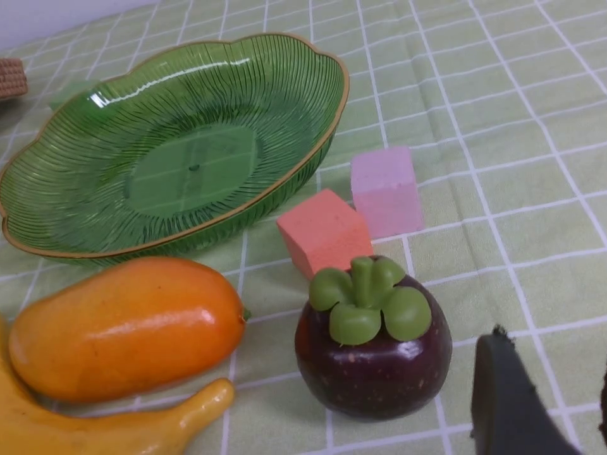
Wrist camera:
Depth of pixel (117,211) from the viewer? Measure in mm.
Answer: 421 millimetres
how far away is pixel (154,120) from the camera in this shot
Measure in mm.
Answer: 490 millimetres
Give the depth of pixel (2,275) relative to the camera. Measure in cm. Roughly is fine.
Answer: 41 centimetres
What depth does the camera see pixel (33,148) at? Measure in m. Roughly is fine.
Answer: 0.44 metres
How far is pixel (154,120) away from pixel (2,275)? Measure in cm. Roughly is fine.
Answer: 17 centimetres
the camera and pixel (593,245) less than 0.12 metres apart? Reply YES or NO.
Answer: NO
